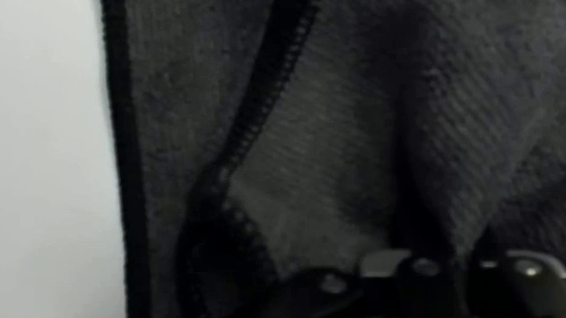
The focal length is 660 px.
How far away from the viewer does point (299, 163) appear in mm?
147

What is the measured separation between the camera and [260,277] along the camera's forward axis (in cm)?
14.3

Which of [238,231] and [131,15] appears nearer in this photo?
[238,231]

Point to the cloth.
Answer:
(354, 55)

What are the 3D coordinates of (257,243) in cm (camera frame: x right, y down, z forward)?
(-0.5, 1.8, 14.2)

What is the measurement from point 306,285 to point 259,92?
0.176ft

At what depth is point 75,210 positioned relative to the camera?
0.178m

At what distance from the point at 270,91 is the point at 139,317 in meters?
0.067

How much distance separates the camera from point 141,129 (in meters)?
0.170

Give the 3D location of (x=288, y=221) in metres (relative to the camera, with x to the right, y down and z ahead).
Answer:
(0.001, 0.014, 0.145)

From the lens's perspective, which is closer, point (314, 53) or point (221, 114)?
point (314, 53)

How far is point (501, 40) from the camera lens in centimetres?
13.1

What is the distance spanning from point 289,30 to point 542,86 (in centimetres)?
5.5

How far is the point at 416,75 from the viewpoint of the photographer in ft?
0.434

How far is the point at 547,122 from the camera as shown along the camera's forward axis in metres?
0.139

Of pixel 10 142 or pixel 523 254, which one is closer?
pixel 523 254

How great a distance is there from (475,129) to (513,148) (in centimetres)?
1.0

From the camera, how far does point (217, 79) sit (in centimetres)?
17.2
